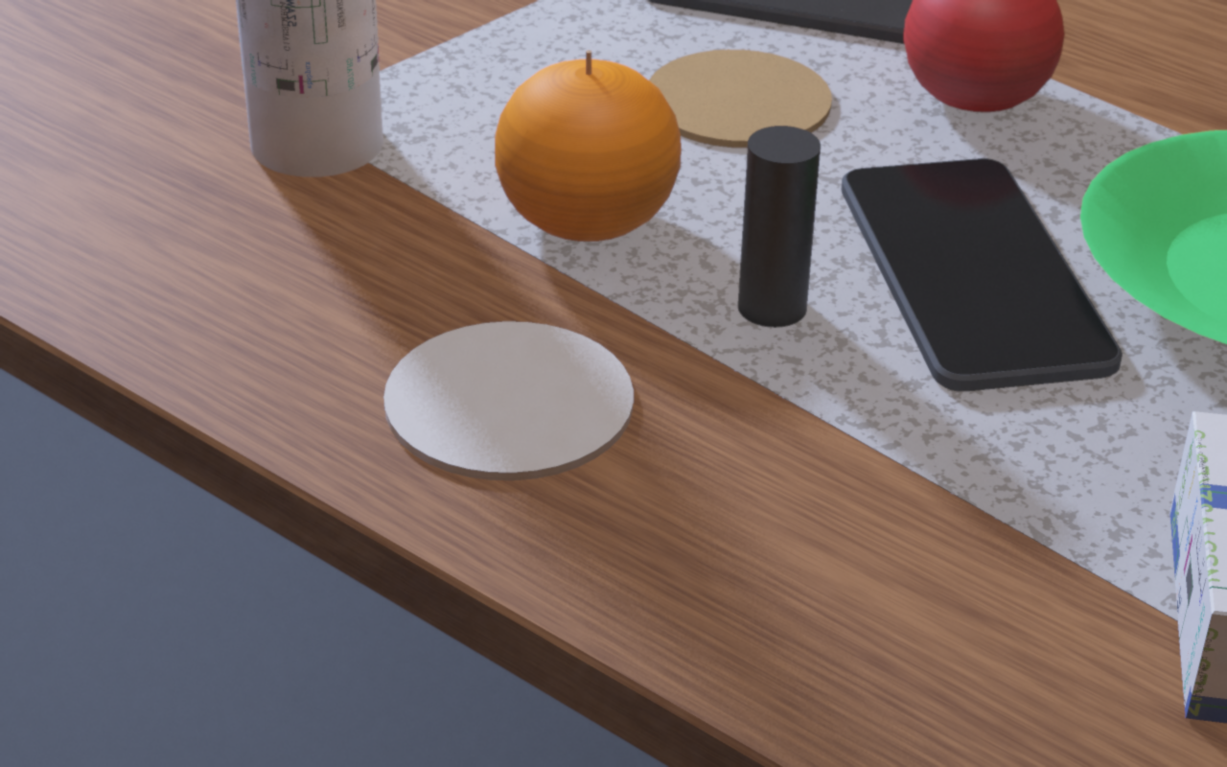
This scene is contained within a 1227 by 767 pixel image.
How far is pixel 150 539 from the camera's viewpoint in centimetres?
175.4

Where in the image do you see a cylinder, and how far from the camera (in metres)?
(778, 225), 0.836 metres

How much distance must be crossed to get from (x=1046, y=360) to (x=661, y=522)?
176mm

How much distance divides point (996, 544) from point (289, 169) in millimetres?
370

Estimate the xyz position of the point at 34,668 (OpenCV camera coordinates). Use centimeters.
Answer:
(-44.0, 21.7, 163.3)

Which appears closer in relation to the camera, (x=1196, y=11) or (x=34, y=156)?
(x=34, y=156)

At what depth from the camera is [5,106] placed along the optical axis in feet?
3.274

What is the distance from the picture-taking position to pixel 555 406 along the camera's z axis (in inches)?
32.09

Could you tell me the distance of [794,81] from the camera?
1020 millimetres

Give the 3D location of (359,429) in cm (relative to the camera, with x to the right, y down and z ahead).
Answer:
(-9.5, 1.7, 80.9)

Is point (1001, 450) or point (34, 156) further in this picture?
point (34, 156)

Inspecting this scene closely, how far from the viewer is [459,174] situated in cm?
95.6

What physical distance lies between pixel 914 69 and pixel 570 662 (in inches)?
15.53

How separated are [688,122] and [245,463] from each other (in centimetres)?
29.8

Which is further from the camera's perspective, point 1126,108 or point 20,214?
point 1126,108

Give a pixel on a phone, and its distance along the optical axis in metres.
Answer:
[978, 276], 0.882 metres

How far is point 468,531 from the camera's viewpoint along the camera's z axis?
763 mm

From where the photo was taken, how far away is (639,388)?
0.832m

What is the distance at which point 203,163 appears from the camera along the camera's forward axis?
96.0 cm
